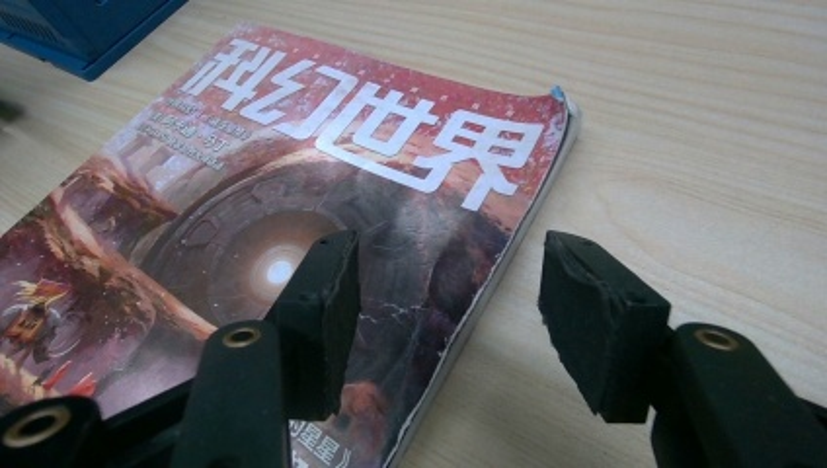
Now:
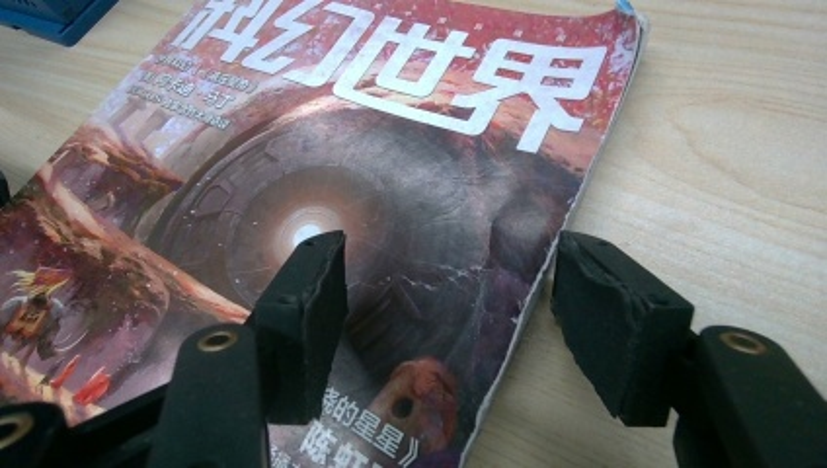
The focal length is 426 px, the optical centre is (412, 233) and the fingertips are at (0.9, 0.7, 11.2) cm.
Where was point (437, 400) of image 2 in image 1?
[370, 418]
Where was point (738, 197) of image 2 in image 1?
[641, 263]
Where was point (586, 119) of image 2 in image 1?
[519, 186]
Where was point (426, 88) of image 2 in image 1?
[393, 148]
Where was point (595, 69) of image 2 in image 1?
[533, 143]
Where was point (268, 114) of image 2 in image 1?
[257, 160]
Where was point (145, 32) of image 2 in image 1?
[160, 74]
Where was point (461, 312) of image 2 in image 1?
[398, 344]
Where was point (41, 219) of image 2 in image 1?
[48, 237]
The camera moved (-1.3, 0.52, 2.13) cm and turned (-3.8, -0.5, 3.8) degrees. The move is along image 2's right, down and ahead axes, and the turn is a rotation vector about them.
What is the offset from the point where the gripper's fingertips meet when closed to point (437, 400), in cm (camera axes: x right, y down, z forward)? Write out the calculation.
Same point in image 1: (370, 418)
Lens distortion: small
Without the rotation = (370, 418) rotated by (3.8, 0.5, -3.8) degrees = (386, 387)
Shift in x = 386 - 437 = -51 px
Pixels from centre = 386 - 412 = -26 px
Depth = (focal length * move right - pixels from centre * move ahead) / shift = (426 * (-1.3) - (-26) * 2.13) / (-51) = (-553.8 - (-55.38)) / (-51) = -498.42 / (-51) = 9.8 cm
Right of the camera = (x - centre x) * depth / focal length = (437 - 412) * 9.8 / 426 = 0.6 cm
Down from the camera = (y - centre y) * depth / focal length = (400 - 233) * 9.8 / 426 = 3.8 cm
Offset = (right, down, depth) - fingertips = (0.6, 3.8, 9.8) - (0.9, 0.7, 11.2) = (-0.3, 3.1, -1.4) cm
Between the fingers? no
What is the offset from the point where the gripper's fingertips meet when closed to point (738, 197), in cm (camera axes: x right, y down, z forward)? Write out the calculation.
Same point in image 1: (641, 263)
Lens distortion: small
Without the rotation = (641, 263) rotated by (3.8, 0.5, -3.8) degrees = (646, 219)
Shift in x = 646 - 738 = -92 px
Pixels from centre = 646 - 412 = 234 px
Depth = (focal length * move right - pixels from centre * move ahead) / shift = (426 * (-1.3) - 234 * 2.13) / (-92) = (-553.8 - 498.42) / (-92) = -1052.22 / (-92) = 11.4 cm
Right of the camera = (x - centre x) * depth / focal length = (738 - 412) * 11.4 / 426 = 8.7 cm
Down from the camera = (y - centre y) * depth / focal length = (197 - 233) * 11.4 / 426 = -1.0 cm
Offset = (right, down, depth) - fingertips = (8.7, -1.0, 11.4) - (0.9, 0.7, 11.2) = (7.8, -1.7, 0.2) cm
Between the fingers? no
